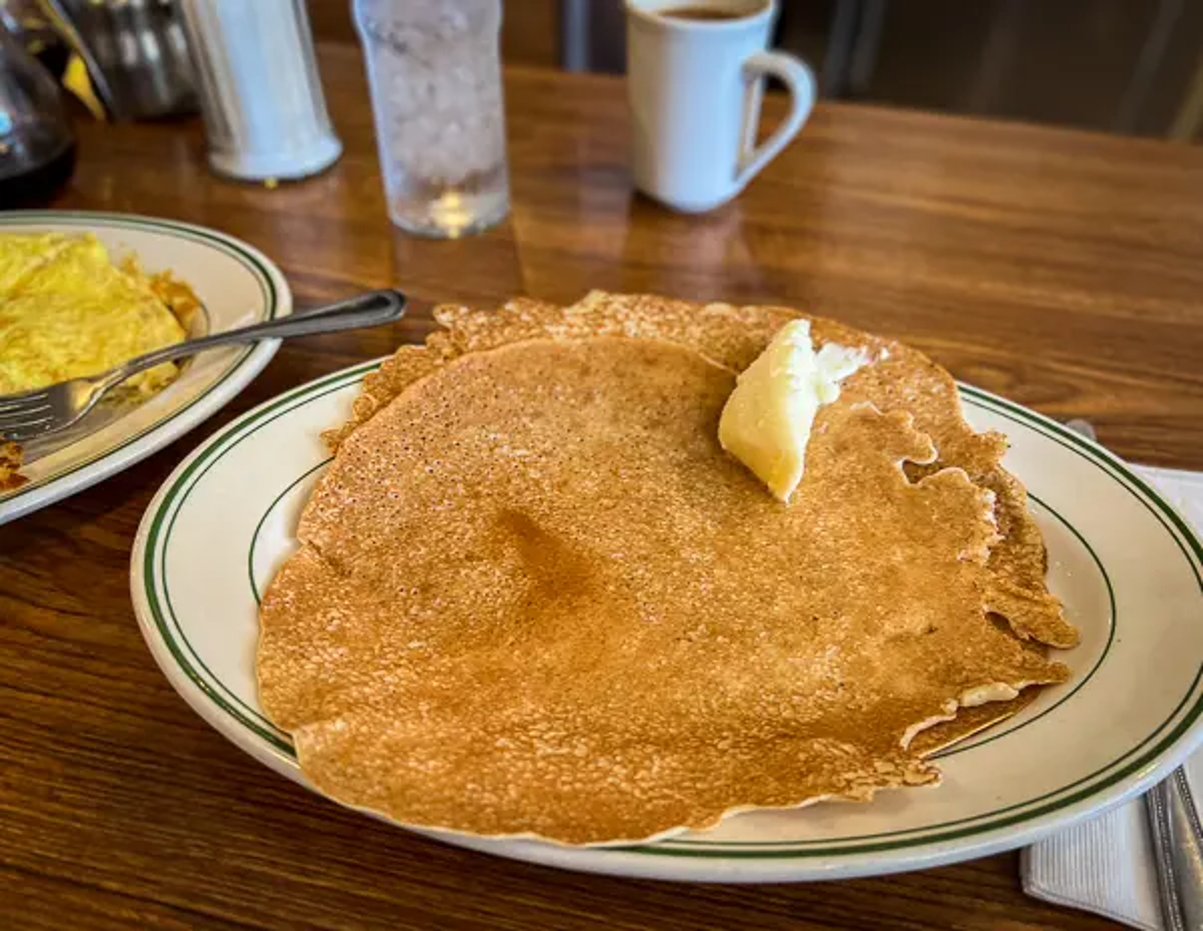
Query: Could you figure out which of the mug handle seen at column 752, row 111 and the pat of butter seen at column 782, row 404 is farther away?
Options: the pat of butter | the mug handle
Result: the mug handle
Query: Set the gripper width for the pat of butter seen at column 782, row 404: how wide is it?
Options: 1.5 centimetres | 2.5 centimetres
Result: 2.5 centimetres
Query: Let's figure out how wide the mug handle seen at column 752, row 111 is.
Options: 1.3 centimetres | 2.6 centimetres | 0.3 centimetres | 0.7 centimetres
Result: 2.6 centimetres
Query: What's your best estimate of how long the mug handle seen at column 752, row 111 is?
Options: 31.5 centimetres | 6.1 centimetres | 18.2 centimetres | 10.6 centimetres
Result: 6.1 centimetres
